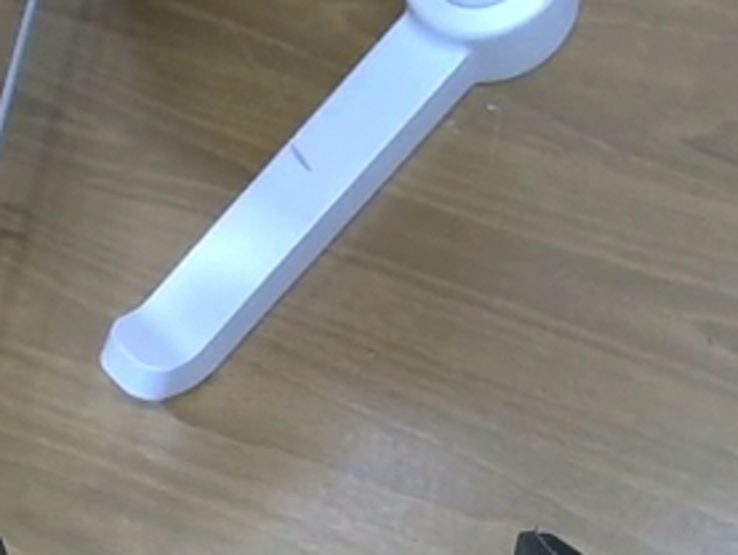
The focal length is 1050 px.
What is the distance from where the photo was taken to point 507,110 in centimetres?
38.0

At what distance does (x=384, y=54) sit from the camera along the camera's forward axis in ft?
1.230

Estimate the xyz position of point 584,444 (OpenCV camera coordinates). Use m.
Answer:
(0.069, 0.053, 0.335)

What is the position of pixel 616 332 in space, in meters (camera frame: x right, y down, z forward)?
(0.080, 0.018, 0.345)

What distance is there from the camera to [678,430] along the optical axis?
331mm

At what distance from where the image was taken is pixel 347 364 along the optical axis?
1.184 feet

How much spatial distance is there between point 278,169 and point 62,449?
0.128 meters

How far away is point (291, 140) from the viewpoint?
37.2 centimetres

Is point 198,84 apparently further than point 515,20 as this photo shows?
Yes

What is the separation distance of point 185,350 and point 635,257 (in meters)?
0.152

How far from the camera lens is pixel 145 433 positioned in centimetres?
36.9

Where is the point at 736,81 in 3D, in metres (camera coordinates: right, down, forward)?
(0.121, -0.063, 0.365)

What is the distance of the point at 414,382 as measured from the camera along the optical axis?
1.161 feet

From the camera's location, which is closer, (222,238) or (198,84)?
(222,238)

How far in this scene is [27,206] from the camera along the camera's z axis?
0.411 meters

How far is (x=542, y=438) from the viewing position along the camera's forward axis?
0.339 metres

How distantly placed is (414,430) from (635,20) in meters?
0.161

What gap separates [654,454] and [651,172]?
9.5cm

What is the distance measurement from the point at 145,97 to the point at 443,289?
14.5 centimetres

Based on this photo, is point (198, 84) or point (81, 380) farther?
point (198, 84)

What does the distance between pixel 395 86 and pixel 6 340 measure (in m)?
0.173
